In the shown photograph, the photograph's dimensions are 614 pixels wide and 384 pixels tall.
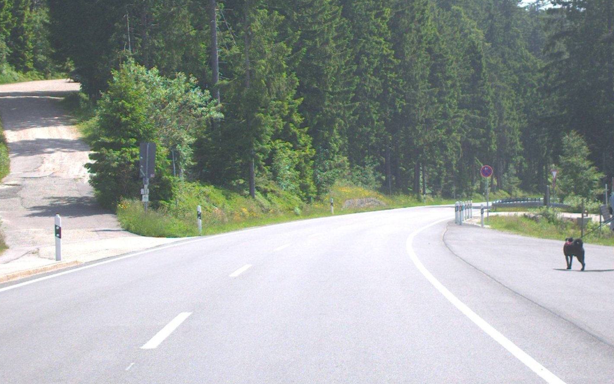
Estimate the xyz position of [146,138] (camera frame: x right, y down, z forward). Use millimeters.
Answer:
(-6396, -2128, 58578)

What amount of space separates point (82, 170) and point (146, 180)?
12747 mm

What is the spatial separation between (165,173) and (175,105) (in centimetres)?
731

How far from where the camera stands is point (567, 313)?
1783cm

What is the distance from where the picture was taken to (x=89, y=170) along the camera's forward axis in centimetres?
7044

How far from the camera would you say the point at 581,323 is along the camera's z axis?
1656 centimetres

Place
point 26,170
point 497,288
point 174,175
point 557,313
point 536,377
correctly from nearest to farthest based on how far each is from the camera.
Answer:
point 536,377 < point 557,313 < point 497,288 < point 174,175 < point 26,170

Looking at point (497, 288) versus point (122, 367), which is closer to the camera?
point (122, 367)

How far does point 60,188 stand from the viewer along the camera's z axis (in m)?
63.3

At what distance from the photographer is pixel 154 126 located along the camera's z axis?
59.2 m

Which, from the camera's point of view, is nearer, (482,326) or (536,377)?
(536,377)

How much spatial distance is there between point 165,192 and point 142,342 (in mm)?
44553

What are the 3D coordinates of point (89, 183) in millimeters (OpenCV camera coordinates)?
(-9594, -359, 64880)

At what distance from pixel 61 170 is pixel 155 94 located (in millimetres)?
11535

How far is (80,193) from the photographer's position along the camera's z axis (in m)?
61.8

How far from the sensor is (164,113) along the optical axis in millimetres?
60536

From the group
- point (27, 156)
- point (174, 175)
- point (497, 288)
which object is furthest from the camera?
point (27, 156)

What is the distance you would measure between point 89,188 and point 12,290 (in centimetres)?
4105

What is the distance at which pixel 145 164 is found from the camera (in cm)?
5787

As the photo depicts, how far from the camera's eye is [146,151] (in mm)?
58215

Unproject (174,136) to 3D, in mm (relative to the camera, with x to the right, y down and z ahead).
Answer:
(-5543, -2289, 61498)

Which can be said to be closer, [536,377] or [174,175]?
[536,377]

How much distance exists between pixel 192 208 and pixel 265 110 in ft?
60.7
